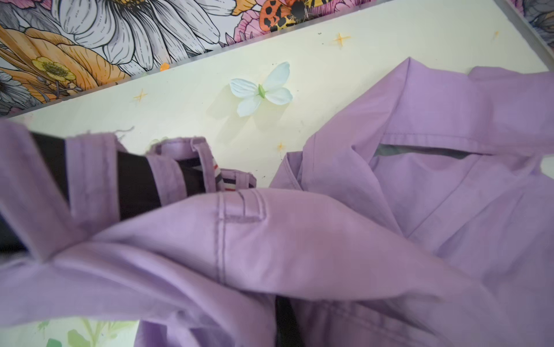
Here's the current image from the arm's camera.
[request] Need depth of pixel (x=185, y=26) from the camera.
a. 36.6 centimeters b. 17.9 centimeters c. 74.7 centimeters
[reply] a
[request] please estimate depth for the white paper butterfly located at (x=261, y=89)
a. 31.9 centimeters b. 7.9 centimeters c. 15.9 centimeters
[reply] a
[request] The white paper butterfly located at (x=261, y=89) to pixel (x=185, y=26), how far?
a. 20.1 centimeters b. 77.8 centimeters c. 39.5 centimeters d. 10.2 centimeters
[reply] a
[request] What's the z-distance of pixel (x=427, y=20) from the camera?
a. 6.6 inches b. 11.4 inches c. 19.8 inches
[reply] b
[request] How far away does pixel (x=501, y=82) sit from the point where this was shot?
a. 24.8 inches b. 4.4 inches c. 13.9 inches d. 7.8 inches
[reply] d
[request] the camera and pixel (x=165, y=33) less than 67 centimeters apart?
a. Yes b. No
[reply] a
